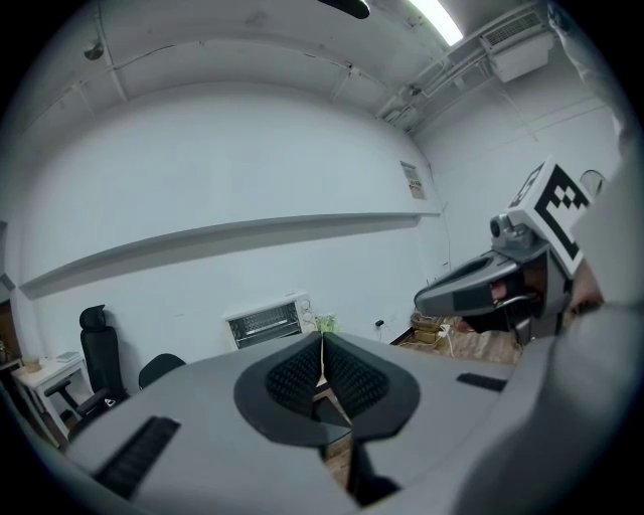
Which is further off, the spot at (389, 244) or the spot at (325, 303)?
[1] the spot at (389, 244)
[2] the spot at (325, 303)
[1] the spot at (389, 244)
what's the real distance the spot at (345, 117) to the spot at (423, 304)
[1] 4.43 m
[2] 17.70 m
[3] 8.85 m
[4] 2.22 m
[4] 2.22 m
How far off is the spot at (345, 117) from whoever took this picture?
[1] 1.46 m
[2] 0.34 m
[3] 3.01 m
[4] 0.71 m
[1] 1.46 m
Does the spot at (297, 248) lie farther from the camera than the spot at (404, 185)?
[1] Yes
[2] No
[2] No
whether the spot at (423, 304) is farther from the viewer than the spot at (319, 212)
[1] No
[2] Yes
[1] No
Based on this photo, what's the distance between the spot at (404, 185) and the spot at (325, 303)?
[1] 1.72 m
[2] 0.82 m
[1] 1.72 m
